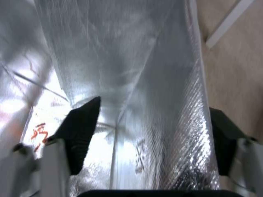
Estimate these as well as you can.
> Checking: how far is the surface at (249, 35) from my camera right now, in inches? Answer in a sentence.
Along the camera's viewing axis, the surface at (249, 35) is 27.1 inches out.
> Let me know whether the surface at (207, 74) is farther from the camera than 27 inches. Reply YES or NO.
NO
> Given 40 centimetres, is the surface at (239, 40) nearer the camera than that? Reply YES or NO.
NO
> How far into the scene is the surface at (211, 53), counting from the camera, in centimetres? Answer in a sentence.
In this image, the depth of the surface at (211, 53) is roughly 54.9 centimetres.
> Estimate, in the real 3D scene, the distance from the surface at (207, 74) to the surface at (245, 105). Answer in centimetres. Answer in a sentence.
Going straight from the surface at (207, 74) to the surface at (245, 105) covers 16.7 centimetres.
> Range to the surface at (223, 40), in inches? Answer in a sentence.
The surface at (223, 40) appears at a camera distance of 23.9 inches.
